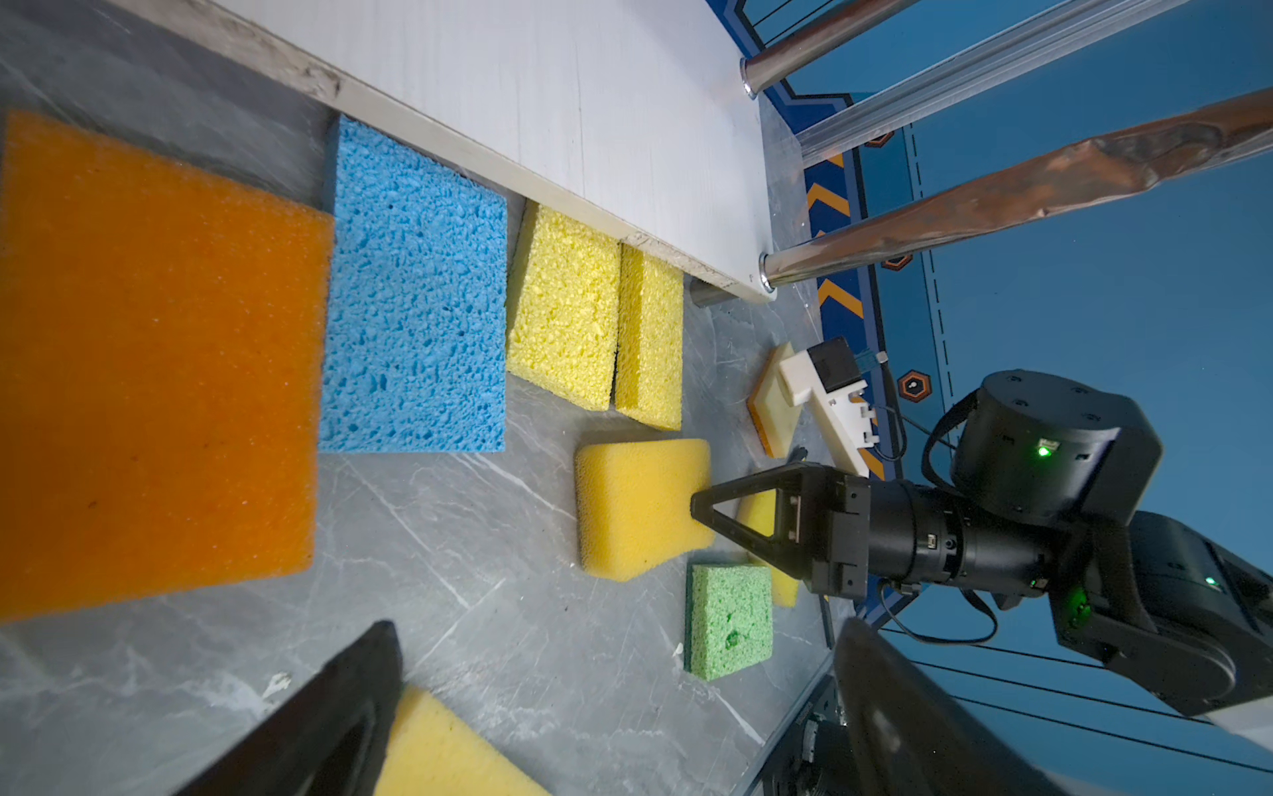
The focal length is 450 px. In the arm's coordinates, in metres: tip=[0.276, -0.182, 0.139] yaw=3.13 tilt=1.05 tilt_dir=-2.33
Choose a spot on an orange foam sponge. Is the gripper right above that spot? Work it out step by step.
Orange foam sponge: pixel (158, 365)
Where the gripper would land: (364, 582)
Offset right in the picture ~ -0.069 m
Offset up in the picture ~ 0.063 m
Picture right, in the arm's axes = (cos(yaw), sin(yaw)) = (cos(3.13), sin(3.13)) = (-1.000, 0.012)
Picture up, in the arm's axes = (-sin(yaw), cos(yaw)) = (-0.012, -1.000)
Move = offset right * picture right + offset up * picture up = -0.069 * (-1.000, 0.012) + 0.063 * (-0.012, -1.000) = (0.068, -0.064) m
Goal = tip + move = (0.276, -0.182) + (0.068, -0.064) = (0.344, -0.246) m
Distance to move = sqrt(0.068**2 + (-0.064)**2) = 0.093 m
Lined up (within 0.02 m)? 0.093 >= 0.02, so no
